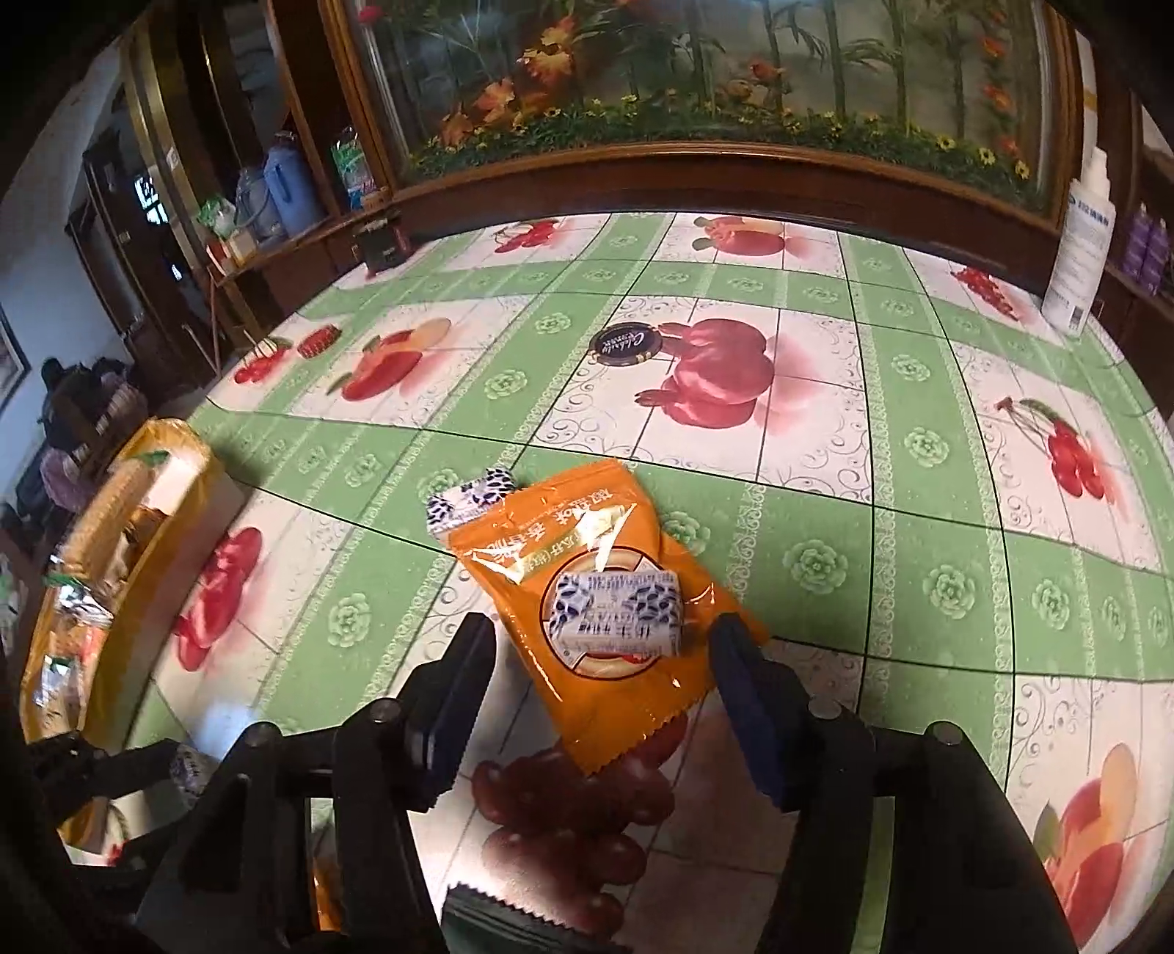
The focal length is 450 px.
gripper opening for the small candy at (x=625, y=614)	0.9 inches
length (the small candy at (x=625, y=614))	1.4 inches
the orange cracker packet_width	2.3 inches
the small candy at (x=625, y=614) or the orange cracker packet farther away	the orange cracker packet
